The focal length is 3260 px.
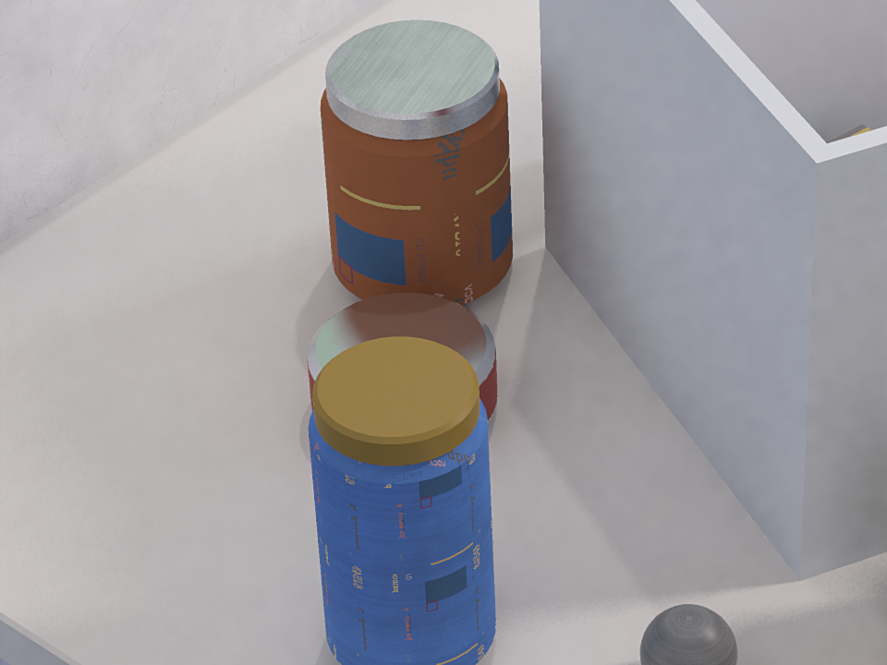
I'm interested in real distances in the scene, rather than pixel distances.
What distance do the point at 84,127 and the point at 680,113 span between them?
369 millimetres

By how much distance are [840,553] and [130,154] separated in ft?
1.491

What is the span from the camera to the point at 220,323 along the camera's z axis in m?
1.541

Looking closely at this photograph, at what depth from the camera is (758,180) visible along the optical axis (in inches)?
51.53

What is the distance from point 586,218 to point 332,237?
0.124 meters

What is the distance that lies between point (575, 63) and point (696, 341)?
14.2cm

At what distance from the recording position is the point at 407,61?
4.921 feet

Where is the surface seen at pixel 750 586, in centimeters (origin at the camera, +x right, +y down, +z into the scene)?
(13.1, 10.8, 138.8)

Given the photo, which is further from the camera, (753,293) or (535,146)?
(535,146)

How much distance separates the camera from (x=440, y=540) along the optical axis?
4.244 feet

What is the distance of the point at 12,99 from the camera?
1561 mm

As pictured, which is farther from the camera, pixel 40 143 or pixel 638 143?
pixel 40 143

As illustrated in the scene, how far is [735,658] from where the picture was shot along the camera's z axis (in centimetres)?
132.2

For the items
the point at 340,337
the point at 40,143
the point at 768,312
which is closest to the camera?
the point at 768,312

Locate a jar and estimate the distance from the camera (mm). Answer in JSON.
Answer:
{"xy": [418, 163], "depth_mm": 1478}

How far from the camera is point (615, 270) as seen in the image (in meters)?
1.494

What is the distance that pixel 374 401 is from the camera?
127.8 centimetres

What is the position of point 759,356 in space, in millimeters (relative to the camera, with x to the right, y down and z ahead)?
(132, 10, 1360)
